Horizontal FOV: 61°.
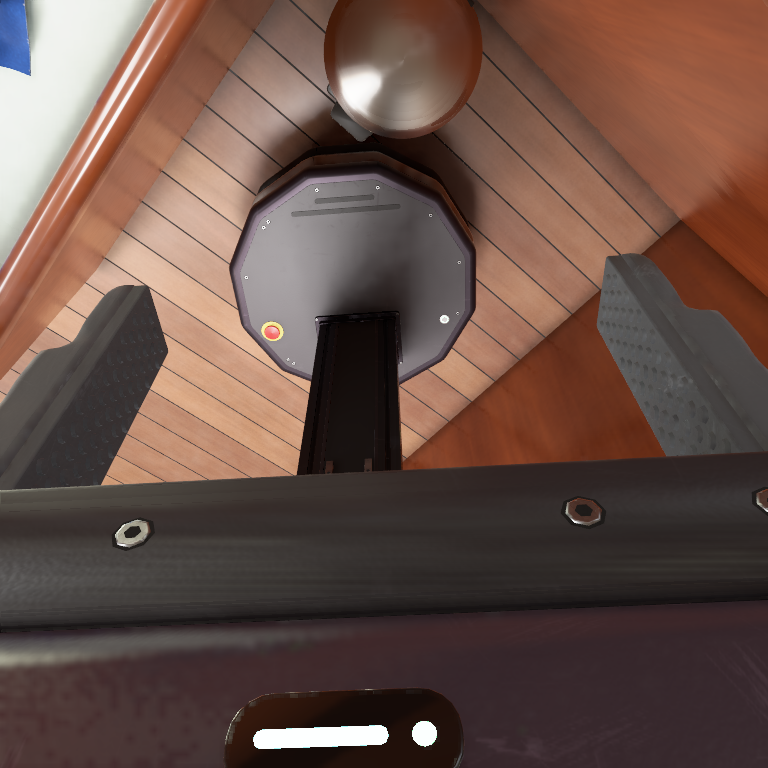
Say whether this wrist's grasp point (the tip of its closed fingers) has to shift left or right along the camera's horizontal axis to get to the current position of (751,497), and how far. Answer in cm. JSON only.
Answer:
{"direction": "right", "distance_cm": 4.2}

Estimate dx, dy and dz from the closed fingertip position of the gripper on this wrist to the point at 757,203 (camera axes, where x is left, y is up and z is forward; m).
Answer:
(-0.275, 0.112, 0.310)

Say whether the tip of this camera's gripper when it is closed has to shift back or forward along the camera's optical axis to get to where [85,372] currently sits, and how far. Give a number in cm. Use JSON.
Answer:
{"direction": "back", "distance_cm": 3.6}

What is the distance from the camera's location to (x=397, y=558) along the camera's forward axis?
68mm

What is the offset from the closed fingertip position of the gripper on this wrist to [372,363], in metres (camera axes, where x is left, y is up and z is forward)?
(0.020, 0.019, 1.062)

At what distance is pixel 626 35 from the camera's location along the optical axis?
38.3cm

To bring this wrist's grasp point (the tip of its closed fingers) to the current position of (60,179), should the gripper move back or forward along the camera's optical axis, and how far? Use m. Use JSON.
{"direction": "forward", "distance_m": 0.371}

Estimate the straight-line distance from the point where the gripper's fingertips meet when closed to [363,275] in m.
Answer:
1.19

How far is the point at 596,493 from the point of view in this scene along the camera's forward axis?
7.3 centimetres

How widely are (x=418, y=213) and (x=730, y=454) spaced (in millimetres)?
1229

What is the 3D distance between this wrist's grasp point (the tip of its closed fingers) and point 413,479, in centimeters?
9.1

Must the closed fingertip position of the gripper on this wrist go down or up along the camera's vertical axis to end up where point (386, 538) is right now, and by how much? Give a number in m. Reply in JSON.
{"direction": "down", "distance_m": 0.037}

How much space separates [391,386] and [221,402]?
82.2 cm

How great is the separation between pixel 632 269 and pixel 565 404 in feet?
4.57

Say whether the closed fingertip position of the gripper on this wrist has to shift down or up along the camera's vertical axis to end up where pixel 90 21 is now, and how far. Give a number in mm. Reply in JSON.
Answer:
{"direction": "up", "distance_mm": 268}

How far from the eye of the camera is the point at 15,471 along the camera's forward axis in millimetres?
104

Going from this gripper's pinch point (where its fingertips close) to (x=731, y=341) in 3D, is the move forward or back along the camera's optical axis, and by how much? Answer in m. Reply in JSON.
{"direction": "back", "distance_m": 0.043}

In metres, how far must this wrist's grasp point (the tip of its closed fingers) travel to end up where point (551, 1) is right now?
0.47

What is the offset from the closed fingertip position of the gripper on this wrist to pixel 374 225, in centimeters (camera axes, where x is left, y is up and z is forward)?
(1.7, 29.2, 110.7)

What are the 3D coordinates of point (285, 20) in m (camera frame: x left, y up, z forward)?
(0.198, 0.731, 1.299)
